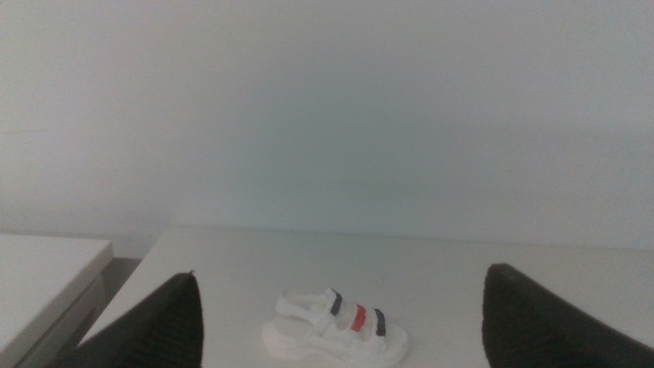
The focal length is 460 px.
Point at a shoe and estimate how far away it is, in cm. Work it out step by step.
Location: (336, 327)
Edge pixels: (272, 319), (408, 337)
Apparent size = √((408 - 272)² + (337 - 319)²) = 137 px
Physical size ≈ 12.9 cm
Depth = focal length · physical size / apparent size = 460 · 12.9 / 137 = 43.3 cm
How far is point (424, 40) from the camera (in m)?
0.585
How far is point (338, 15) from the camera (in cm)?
57.9
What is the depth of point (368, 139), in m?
0.633
